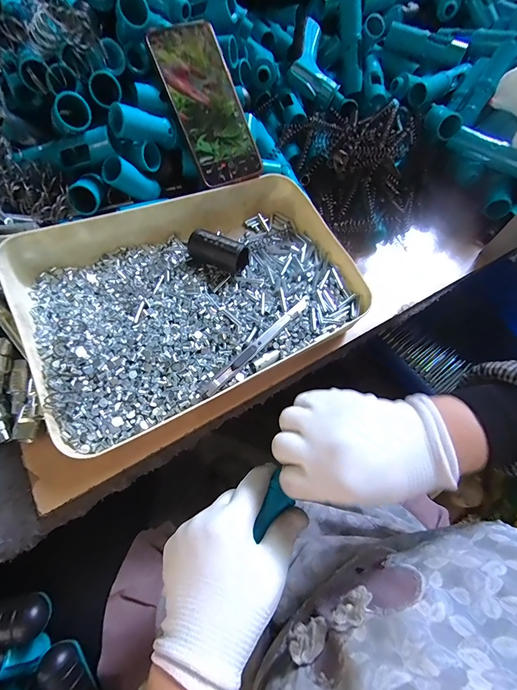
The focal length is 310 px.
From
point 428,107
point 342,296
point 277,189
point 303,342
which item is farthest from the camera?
point 428,107

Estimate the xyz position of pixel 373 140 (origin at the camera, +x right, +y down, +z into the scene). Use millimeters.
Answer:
(149, -264, 406)

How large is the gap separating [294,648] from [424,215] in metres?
0.52

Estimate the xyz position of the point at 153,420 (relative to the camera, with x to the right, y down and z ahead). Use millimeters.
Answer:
(-89, 64, 267)

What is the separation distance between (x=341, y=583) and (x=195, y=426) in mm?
186

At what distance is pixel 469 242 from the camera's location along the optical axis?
1.461 feet

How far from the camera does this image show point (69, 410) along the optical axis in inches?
10.30

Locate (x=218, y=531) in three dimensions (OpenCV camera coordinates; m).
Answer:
(-0.027, 0.129, 0.217)

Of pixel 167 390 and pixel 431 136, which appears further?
pixel 431 136

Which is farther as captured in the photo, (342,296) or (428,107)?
(428,107)

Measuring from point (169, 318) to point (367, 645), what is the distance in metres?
0.29

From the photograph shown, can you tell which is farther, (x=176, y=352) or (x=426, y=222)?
(x=426, y=222)

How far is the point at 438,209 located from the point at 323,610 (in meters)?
0.50

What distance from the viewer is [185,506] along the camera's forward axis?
0.78 m

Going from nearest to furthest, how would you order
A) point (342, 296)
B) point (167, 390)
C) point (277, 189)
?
point (167, 390)
point (342, 296)
point (277, 189)

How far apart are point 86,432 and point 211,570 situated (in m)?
0.14

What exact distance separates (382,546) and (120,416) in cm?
26.4

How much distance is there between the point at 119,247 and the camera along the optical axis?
14.00 inches

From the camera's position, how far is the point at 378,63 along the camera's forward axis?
490mm

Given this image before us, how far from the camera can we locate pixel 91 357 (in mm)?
279

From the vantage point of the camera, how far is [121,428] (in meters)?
0.26

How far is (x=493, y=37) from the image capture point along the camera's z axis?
0.45 m

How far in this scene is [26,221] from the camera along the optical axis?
0.30 meters
